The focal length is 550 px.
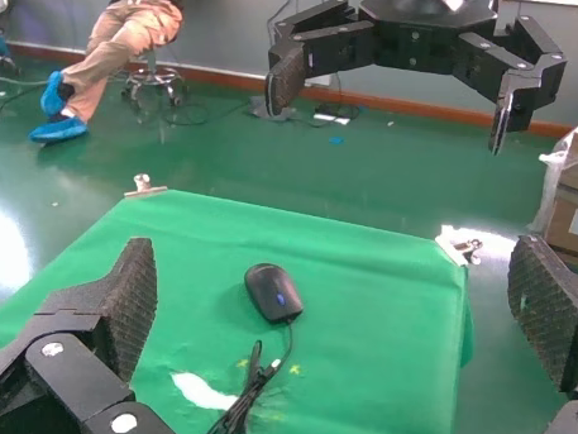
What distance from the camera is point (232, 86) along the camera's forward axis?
3379mm

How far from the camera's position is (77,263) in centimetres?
82.9

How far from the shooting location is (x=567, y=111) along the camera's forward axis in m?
2.618

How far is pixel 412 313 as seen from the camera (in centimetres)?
75.7

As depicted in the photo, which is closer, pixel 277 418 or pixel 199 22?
pixel 277 418

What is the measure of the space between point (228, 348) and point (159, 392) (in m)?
0.101

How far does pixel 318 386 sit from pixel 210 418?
130 millimetres

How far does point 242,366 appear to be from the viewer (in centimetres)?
67.3

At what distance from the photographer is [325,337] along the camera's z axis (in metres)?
0.716

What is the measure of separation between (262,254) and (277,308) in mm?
140

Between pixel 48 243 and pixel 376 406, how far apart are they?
1.712 m

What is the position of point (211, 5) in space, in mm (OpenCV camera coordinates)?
(-440, -1212, 3173)

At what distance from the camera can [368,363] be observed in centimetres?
67.9

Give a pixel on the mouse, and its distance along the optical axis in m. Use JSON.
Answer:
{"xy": [272, 292], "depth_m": 0.756}

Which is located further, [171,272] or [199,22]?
[199,22]

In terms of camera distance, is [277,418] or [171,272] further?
[171,272]

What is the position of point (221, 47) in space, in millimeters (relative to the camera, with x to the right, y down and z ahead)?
(-395, -1006, 3284)

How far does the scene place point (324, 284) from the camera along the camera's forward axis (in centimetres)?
80.6
